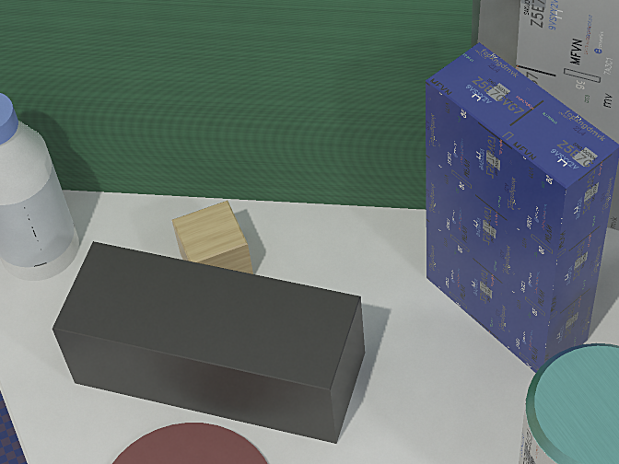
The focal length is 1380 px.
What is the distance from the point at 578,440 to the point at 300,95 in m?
0.266

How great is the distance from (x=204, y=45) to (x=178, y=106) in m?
0.058

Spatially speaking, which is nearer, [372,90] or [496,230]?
[496,230]

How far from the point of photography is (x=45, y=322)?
2.745 ft

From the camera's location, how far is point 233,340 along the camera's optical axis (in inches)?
29.40

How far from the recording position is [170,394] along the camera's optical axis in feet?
2.571

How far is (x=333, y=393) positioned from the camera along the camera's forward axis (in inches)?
28.98

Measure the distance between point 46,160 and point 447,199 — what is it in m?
0.233

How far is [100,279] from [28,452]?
0.108m

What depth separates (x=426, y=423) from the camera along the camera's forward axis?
2.551 ft

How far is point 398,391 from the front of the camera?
2.594ft

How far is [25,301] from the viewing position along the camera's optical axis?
0.847m

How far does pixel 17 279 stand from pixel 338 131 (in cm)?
22.3

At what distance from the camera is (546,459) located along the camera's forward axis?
648 millimetres

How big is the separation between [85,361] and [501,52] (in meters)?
0.362

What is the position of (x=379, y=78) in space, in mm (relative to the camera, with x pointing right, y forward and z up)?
(40, 774, 86)

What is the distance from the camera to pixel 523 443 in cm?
67.8

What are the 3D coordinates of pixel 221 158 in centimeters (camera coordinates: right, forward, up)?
(-5.4, 85.0, 4.5)

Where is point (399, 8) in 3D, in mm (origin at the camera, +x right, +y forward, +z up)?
(47, 728, 118)
